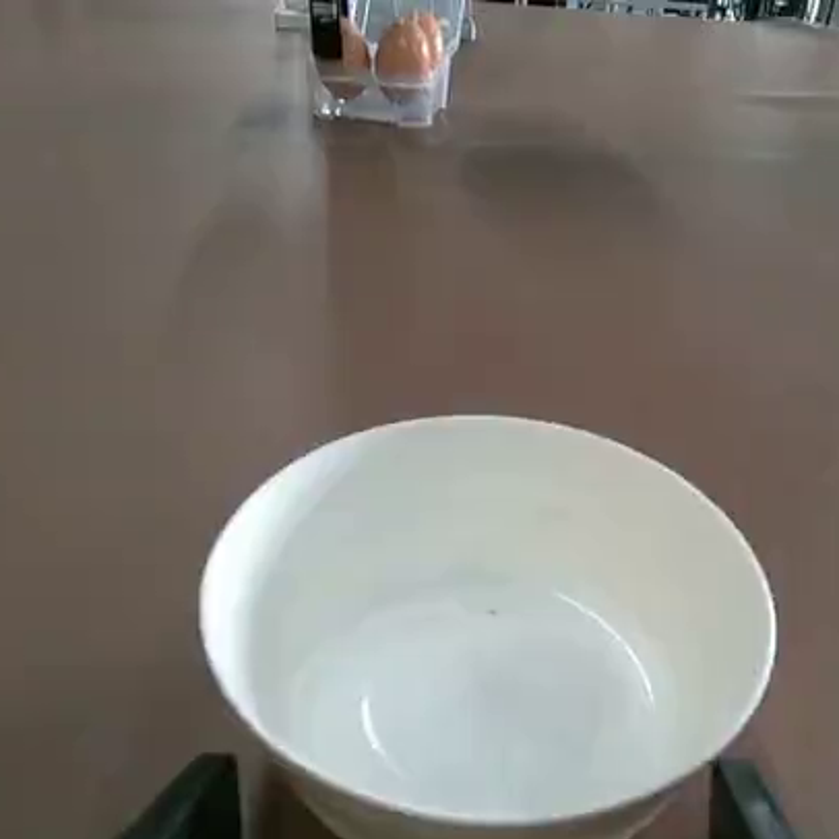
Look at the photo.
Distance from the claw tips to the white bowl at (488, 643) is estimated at 2 in.
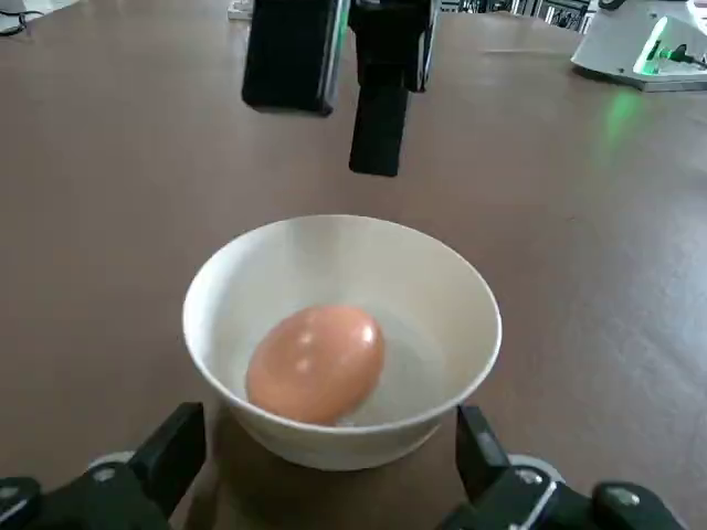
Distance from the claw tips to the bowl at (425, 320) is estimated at 3 in.
